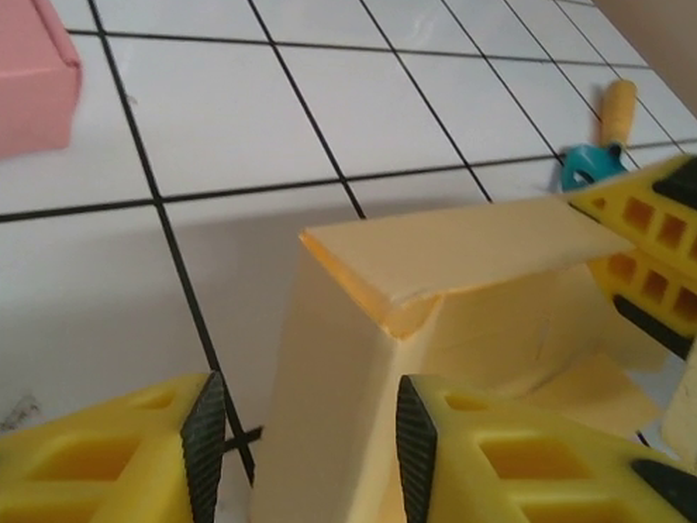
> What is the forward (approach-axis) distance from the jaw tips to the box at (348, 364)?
About 0.026 meters.
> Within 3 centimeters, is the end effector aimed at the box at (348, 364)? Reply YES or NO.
YES.
